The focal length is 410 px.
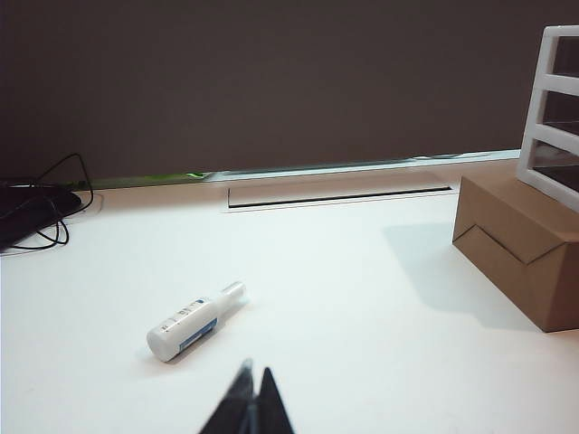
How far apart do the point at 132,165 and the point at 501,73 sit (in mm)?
681

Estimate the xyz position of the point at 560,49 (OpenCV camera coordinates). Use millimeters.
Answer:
(261, -168, 408)

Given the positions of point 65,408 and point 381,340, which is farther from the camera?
point 381,340

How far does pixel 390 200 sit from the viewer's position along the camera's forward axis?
0.66 metres

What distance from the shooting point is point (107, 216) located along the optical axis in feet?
2.10

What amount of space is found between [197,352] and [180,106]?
0.47 m

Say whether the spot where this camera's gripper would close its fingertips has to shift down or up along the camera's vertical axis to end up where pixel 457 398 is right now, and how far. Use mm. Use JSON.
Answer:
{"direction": "down", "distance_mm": 96}

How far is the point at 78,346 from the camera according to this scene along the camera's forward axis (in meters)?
0.37

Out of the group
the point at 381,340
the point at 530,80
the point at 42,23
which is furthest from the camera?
the point at 530,80

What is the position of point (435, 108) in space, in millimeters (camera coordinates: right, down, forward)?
(254, -201, 757)

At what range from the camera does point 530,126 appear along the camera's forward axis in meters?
0.45

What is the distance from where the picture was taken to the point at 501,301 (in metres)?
0.41

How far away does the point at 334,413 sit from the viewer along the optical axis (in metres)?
0.30

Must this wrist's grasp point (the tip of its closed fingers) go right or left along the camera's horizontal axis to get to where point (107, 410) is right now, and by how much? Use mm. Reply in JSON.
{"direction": "left", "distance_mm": 133}

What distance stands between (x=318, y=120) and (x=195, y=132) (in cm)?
21.9

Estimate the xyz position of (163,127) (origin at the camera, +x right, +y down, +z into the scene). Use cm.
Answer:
(-23.1, -15.7, 71.0)

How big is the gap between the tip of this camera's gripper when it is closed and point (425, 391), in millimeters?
261

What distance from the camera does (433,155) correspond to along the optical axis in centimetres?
85.0

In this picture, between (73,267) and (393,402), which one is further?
(73,267)

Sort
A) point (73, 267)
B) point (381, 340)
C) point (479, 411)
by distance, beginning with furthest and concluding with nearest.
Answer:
point (73, 267)
point (381, 340)
point (479, 411)

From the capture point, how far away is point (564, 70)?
41.0 cm

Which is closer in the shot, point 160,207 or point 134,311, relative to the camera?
point 134,311

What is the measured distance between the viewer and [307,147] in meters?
0.76

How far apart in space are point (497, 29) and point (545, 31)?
1.099ft

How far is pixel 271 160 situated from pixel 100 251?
34.2 centimetres

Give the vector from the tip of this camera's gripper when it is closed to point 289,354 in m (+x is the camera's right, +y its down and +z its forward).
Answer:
(0.002, 0.080, 0.259)

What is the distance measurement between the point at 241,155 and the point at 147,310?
396 mm
